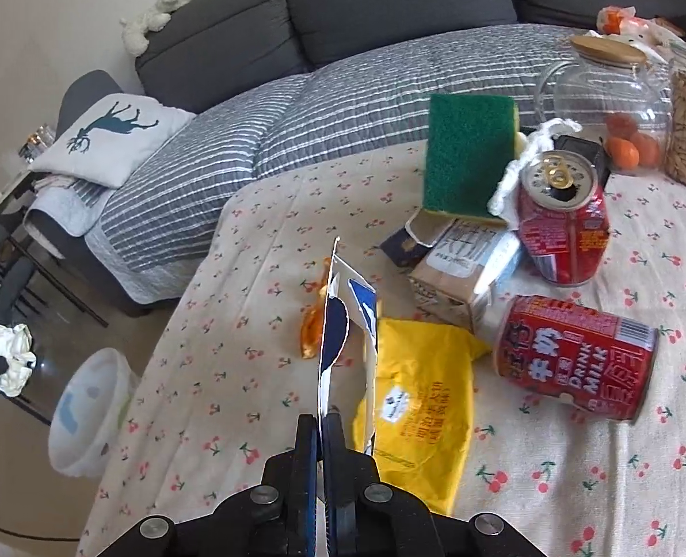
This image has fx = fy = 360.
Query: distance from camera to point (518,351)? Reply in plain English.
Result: It's roughly 0.161 m from the lens.
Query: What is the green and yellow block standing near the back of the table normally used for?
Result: It is a scouring sponge, normally used for scrubbing dishes and surfaces clean.
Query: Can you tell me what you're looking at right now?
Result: I see a table with a cherry-patterned cloth holding drink cans, packaging and other household items, with a striped sofa behind it and my black gripper in the foreground.
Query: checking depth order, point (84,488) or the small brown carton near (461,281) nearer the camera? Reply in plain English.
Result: Should be the small brown carton near (461,281).
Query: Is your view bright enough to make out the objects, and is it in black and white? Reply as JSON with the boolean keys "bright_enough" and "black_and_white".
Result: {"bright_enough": true, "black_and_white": false}
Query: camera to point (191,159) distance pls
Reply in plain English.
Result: 0.597 m.
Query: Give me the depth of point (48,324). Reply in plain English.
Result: 1.498 m or so.
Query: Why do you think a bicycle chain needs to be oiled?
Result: Oil reduces friction between the links and helps prevent rust, so the chain runs smoothly and lasts longer.
